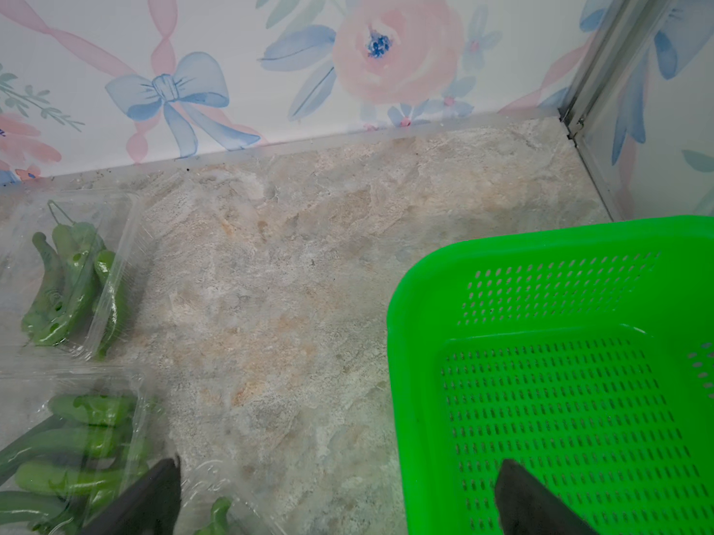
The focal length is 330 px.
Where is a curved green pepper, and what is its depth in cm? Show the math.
Location: (100, 410)
Edges: (48, 408), (132, 411)
Size in pixels = sqrt((132 - 48)^2 + (411 - 408)^2) = 84 px
True size: about 7.0 cm
Distance from the camera = focal length * true size / size in pixels = 330 * 7.0 / 84 = 27.5 cm
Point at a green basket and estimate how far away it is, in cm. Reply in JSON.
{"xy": [611, 354], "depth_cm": 28.2}
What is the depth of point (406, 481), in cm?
17.8
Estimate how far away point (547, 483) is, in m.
0.247
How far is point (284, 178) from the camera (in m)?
0.413
